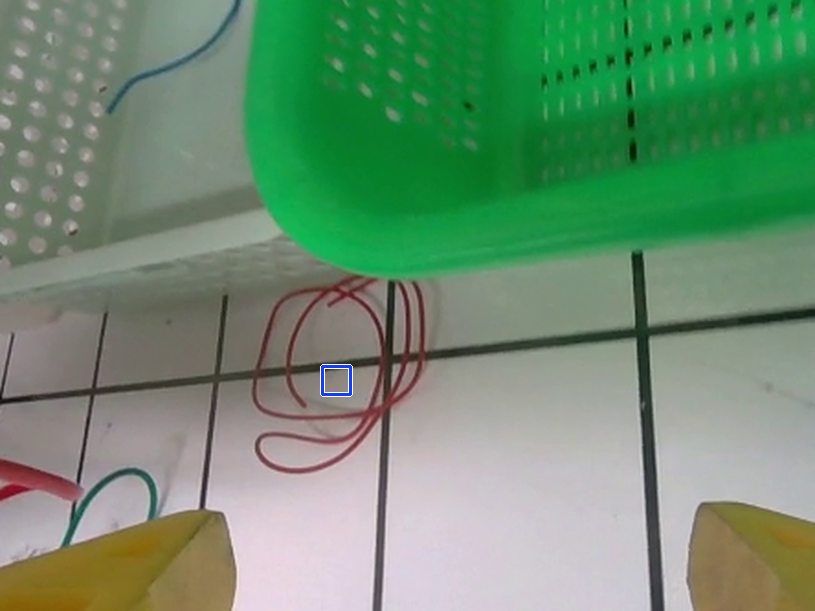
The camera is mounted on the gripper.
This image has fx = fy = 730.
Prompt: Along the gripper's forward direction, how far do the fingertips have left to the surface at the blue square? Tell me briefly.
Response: 17.4 cm forward.

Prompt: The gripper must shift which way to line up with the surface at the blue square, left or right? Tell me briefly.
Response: For the surface at the blue square, it's left.

